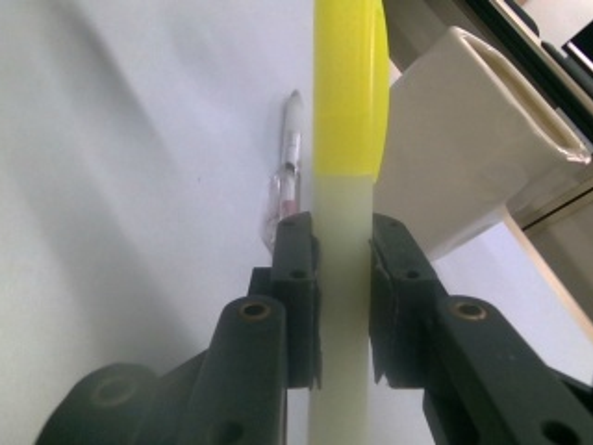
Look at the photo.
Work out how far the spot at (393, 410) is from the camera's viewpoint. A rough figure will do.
178 millimeters, roughly.

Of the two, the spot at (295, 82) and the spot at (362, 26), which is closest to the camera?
The spot at (362, 26), it seems.

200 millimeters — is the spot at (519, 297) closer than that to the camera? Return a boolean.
False

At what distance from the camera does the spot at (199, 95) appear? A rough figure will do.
That's 226 millimeters.

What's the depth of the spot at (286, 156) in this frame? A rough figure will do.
Roughly 239 millimeters from the viewpoint.

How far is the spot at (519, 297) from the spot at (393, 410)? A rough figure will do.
That's roughly 190 millimeters.

